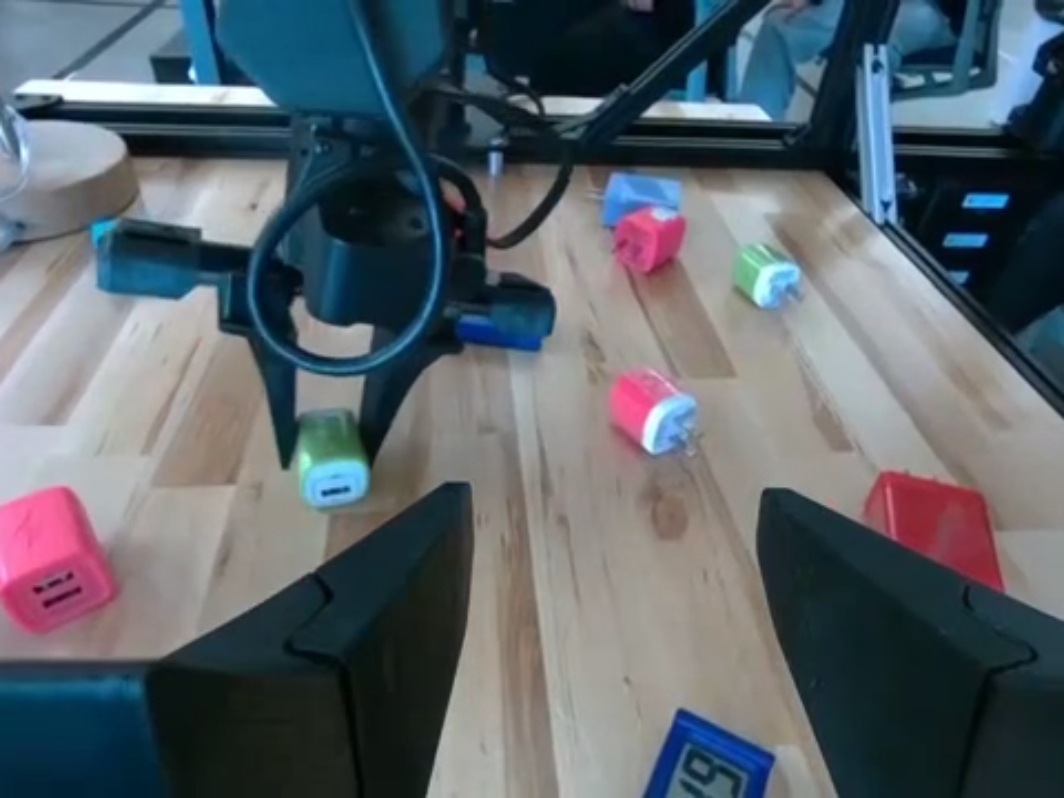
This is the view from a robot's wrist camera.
[request] Jaw opening for the green plug?
[reply] ~29 millimetres
[request] Estimate the actual length of the green plug.
[reply] ~44 millimetres
[request] I want to know how far the green plug is from the camera.
[reply] ~313 millimetres
